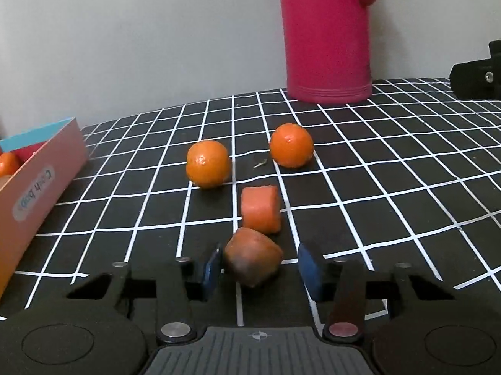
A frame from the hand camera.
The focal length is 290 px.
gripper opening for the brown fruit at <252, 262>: 0.030 m
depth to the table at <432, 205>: 0.188 m
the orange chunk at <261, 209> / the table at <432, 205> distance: 0.132 m
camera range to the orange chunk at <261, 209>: 0.170 m
